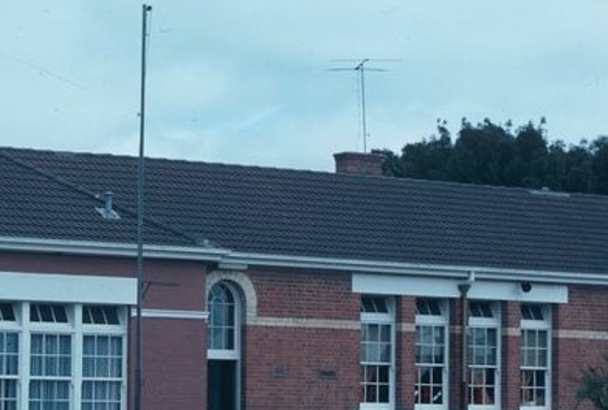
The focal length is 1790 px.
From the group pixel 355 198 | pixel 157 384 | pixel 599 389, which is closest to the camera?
pixel 599 389

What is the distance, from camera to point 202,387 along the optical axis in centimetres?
3895

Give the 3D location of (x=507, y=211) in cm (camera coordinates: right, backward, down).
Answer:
(536, -4794, 20)

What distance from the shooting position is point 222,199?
142 ft

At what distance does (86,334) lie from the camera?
37.7 metres

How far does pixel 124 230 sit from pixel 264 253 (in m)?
3.81

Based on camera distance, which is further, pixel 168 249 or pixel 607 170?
pixel 607 170

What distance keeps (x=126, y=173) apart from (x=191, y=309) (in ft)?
17.3

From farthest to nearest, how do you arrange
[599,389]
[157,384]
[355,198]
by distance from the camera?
[355,198], [157,384], [599,389]

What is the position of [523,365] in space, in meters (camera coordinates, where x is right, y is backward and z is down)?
(5.41, -44.73, 3.98)

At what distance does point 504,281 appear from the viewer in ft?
146

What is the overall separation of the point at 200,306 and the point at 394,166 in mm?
41034

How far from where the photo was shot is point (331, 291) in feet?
137

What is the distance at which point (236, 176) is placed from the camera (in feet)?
147

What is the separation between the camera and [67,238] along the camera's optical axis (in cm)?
3724

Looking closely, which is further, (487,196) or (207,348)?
(487,196)

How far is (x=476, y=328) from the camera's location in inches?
1747

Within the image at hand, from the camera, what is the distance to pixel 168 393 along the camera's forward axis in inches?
1515

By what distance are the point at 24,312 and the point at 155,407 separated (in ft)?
11.7

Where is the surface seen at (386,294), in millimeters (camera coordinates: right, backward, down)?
(1968, -42859, 2123)

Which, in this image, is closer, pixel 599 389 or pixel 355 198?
pixel 599 389

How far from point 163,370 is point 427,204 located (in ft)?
35.8

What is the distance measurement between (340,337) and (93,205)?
6.78 meters
